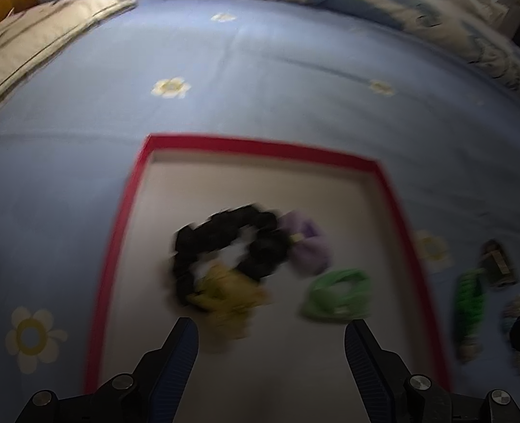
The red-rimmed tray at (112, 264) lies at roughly 16.2 centimetres from the camera.
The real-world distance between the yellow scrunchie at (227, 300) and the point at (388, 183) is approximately 17.6 centimetres.
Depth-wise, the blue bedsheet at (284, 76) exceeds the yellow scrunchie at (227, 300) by 22.7 centimetres.
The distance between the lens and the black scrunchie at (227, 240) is 18.8 centimetres.
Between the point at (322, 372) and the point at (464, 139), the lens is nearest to the point at (322, 372).
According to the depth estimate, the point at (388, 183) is 24.5 centimetres from the camera.
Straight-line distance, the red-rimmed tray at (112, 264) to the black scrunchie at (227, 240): 7.5 centimetres.
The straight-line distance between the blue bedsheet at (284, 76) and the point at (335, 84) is 7.4 centimetres.
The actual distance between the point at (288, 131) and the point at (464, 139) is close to 30.5 centimetres.
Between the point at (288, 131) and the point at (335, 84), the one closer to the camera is the point at (288, 131).
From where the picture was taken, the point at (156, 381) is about 7.4 centimetres away.
